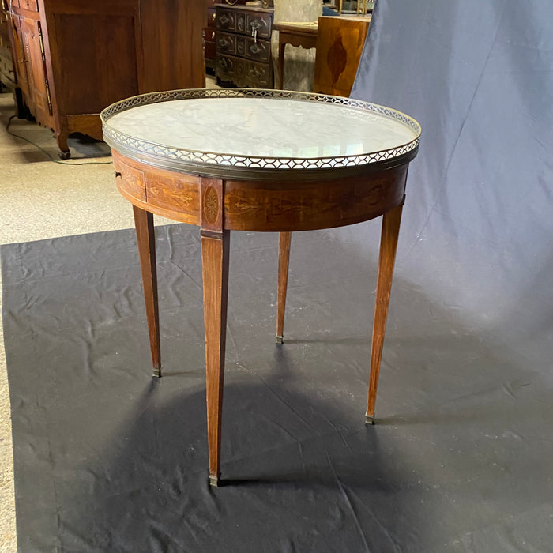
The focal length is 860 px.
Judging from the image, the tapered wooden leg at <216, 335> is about fifty-three centimetres long.
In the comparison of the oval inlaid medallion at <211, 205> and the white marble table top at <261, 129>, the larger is the white marble table top.
